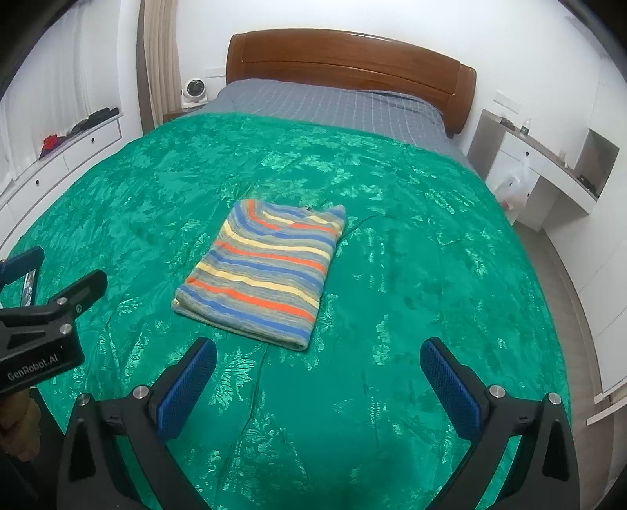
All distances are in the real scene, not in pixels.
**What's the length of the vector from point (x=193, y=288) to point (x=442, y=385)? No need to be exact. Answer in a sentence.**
That's roughly 0.31 meters.

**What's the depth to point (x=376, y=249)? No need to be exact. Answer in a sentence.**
The depth is 0.41 meters.

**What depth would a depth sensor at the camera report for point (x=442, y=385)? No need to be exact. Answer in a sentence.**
It's roughly 0.08 meters from the lens.

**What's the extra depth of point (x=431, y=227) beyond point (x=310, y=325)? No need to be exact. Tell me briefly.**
0.18 meters farther.

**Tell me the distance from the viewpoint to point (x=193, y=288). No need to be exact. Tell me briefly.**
Somewhere near 0.30 meters.

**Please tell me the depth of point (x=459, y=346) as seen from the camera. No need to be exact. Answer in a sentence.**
That's 0.30 meters.

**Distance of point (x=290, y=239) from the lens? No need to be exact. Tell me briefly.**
Roughly 0.38 meters.

